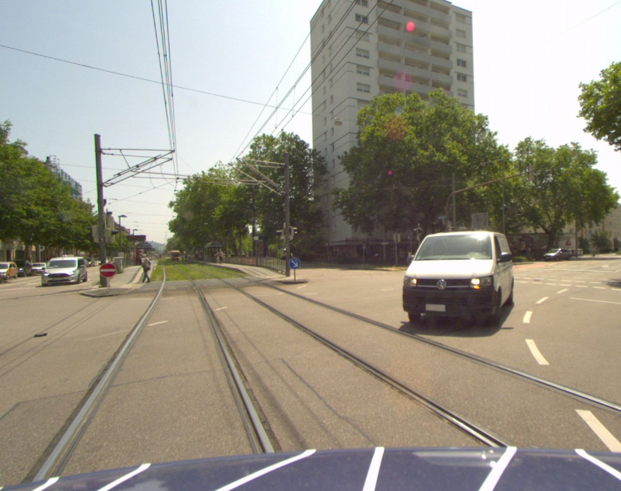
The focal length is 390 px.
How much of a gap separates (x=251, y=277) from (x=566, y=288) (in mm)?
19010

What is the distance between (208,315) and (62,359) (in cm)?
422

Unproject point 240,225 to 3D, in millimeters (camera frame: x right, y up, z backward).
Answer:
(-10718, 3269, -67894)

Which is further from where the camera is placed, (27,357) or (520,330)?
(27,357)

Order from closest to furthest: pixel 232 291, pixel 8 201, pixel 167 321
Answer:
1. pixel 167 321
2. pixel 232 291
3. pixel 8 201

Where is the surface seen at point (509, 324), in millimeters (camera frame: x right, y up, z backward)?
(4179, -1653, -7491)

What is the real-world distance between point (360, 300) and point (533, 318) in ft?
19.5

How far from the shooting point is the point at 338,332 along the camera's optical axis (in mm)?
7900

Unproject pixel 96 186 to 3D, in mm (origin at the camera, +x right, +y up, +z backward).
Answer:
(-10509, 2955, -22316)

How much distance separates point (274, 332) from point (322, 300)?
4.99 metres

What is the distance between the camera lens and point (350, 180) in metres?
61.1

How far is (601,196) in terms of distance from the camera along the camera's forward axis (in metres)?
46.6

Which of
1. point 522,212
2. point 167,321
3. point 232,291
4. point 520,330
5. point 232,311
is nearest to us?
point 520,330

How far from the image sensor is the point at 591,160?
175 feet

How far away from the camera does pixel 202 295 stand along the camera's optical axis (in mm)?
16874

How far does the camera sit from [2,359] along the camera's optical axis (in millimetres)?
7891

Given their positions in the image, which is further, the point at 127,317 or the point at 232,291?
the point at 232,291

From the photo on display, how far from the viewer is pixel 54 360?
738 centimetres

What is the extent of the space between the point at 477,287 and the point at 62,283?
26667 mm

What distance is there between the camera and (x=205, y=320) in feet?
35.9

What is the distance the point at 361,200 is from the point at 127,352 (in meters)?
40.4

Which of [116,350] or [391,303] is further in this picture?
[391,303]

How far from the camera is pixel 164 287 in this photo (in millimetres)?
22171
